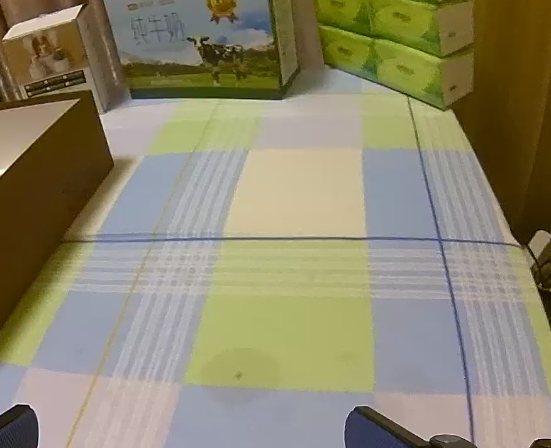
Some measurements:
Depth reading at the surface at column 368, row 336? Reply in plain English.
Looks like 14.7 inches.

How far are the surface at column 529, row 152 and the surface at column 368, row 336 from each other? Reply in plain English.
Estimated: 28.8 inches.

How far away does the surface at column 432, row 265 sit from the point where this was shot? Reply in plain English.
The depth is 17.0 inches.

Is it the surface at column 529, row 152 or the surface at column 504, row 407 that's closer to the camera? Reply in plain English.
Looks like the surface at column 504, row 407.

The surface at column 102, row 168 — depth? Reply in plain English.
The depth is 23.1 inches.

